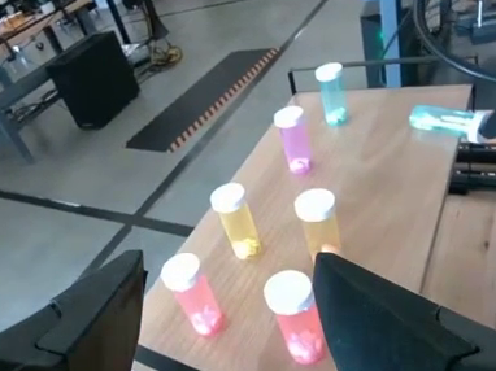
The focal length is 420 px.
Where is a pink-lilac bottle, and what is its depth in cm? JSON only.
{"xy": [292, 138], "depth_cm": 39.1}
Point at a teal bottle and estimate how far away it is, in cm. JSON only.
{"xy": [330, 92], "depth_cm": 44.0}
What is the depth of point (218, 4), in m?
5.032
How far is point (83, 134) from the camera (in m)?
3.389
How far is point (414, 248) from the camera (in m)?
0.298
